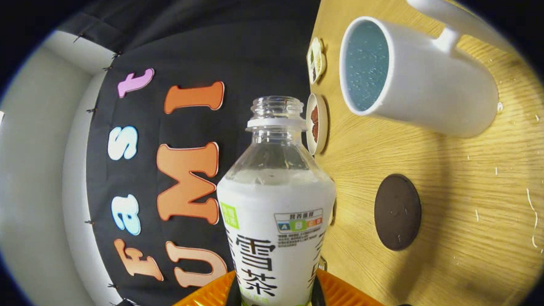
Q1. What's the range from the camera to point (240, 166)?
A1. 0.090 m

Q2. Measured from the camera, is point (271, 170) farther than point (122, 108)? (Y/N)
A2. N

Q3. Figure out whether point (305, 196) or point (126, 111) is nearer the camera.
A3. point (305, 196)

